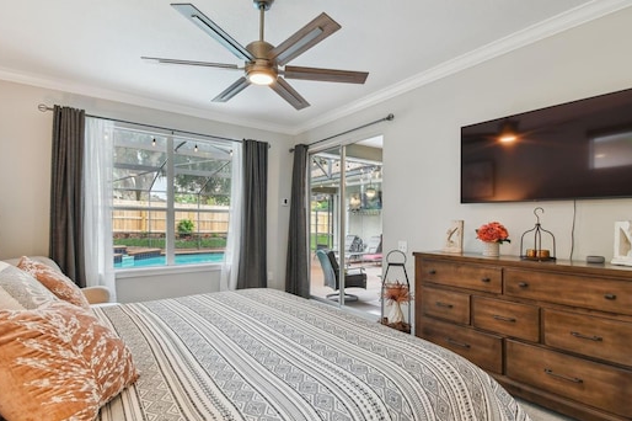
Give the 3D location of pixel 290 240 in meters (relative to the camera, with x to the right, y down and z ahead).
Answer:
(-0.38, 0.46, 5.16)

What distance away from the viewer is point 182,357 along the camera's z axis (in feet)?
4.67

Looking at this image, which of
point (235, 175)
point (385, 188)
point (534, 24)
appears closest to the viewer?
point (534, 24)

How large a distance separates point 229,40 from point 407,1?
1.24m

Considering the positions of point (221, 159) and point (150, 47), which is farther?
point (221, 159)

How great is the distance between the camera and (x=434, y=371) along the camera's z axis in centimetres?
129

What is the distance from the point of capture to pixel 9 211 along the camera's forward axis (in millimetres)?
3405

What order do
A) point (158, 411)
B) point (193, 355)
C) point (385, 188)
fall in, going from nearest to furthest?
1. point (158, 411)
2. point (193, 355)
3. point (385, 188)

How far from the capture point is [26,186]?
3500mm

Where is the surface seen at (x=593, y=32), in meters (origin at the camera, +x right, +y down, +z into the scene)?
(1.92, -1.23, 2.42)

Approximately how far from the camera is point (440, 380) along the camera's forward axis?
1.26m

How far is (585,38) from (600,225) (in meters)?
1.32

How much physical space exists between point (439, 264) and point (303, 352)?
1699 millimetres

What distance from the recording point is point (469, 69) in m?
3.13

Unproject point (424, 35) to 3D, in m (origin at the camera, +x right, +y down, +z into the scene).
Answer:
(0.85, -1.37, 2.75)

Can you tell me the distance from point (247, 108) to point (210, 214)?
1.52 meters

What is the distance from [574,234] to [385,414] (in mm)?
2194

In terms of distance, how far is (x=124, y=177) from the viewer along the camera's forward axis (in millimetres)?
4189

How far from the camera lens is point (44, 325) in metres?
1.01

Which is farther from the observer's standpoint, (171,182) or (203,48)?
(171,182)

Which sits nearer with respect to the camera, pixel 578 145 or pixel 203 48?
pixel 578 145

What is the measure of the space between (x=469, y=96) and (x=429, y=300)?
185cm

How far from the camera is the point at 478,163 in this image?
2957 mm
